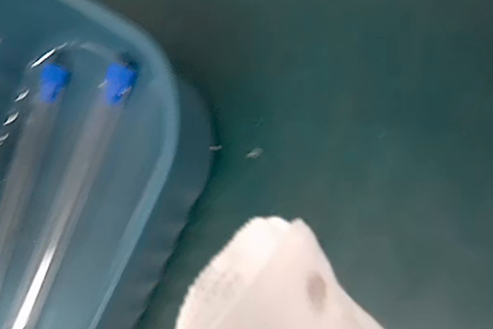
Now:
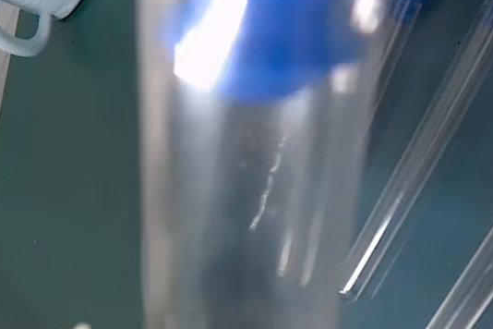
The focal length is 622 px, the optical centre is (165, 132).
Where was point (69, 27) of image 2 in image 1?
out of view
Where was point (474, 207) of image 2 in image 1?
[104, 247]
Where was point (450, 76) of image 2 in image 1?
[82, 145]
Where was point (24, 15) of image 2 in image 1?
out of view
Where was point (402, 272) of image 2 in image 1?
[57, 311]
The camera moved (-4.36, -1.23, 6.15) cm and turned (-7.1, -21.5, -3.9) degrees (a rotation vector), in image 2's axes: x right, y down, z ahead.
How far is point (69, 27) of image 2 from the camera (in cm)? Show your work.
Same point in image 1: out of view, so can't triangulate
Estimated depth ~ 55.8 cm
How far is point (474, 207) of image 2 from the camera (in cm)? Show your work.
Same point in image 1: (104, 247)
Lens distortion: small, but non-square pixels can throw off triangulation
Estimated depth ~ 27.3 cm
